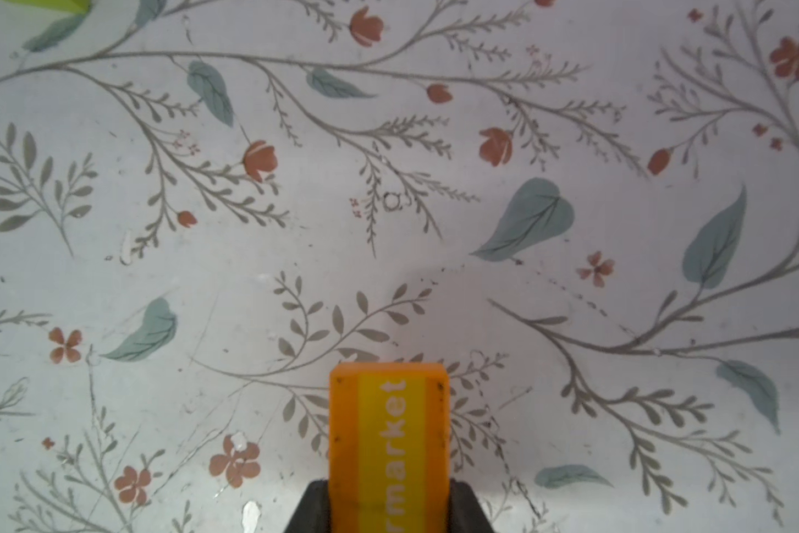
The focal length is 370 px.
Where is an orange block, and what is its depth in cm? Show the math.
Position in the image: (388, 455)
Opposite edges: (329, 497), (448, 498)
Size in the image = sqrt((448 - 329)**2 + (498 - 497)**2) = 119 px
Actual size ~ 2.6 cm
Distance from the camera = focal length * actual size / size in the image = 370 * 2.6 / 119 = 8.1 cm
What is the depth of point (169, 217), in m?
0.123
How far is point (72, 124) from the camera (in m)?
0.124
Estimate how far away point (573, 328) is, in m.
0.120
